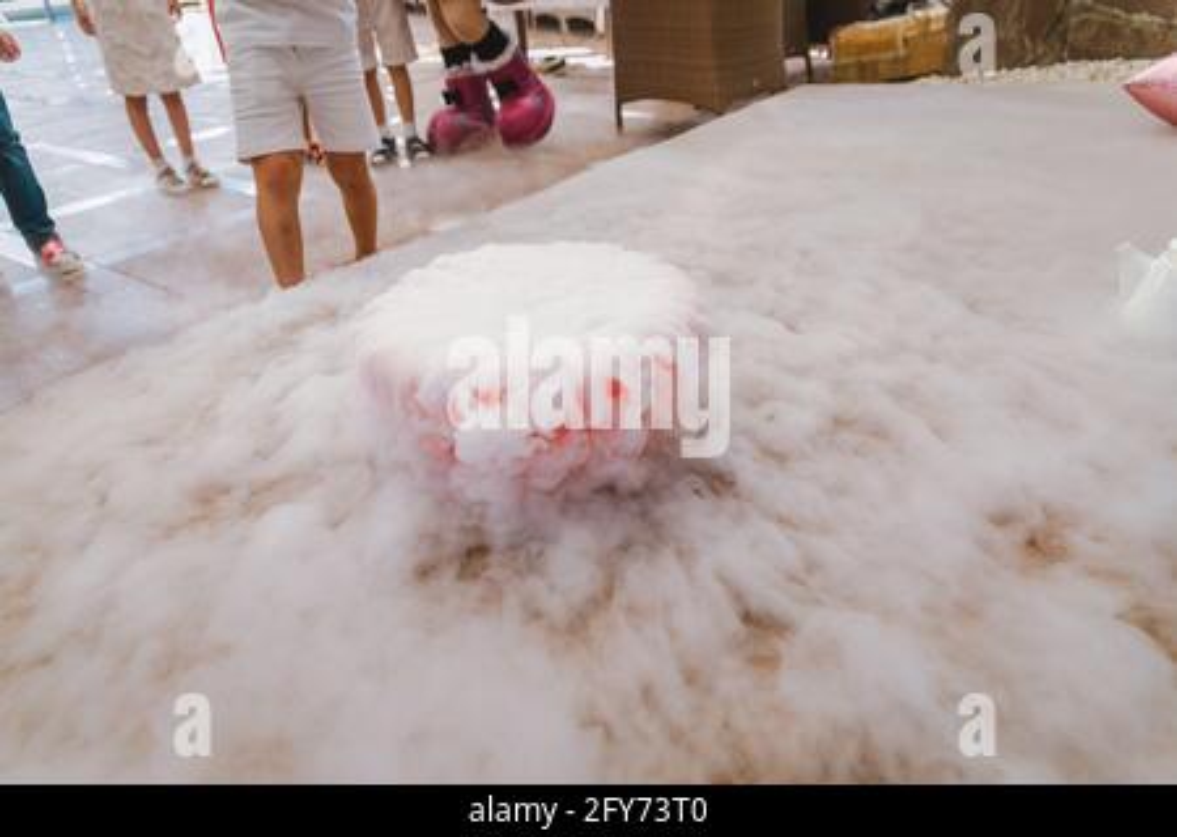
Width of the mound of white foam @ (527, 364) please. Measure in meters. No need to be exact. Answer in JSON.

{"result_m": 0.46}

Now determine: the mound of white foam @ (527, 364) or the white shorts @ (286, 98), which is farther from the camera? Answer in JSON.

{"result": "white shorts"}

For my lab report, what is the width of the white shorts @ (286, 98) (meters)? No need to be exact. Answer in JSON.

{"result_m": 0.30}

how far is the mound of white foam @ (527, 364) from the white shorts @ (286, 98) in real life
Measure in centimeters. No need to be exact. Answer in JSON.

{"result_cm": 124}

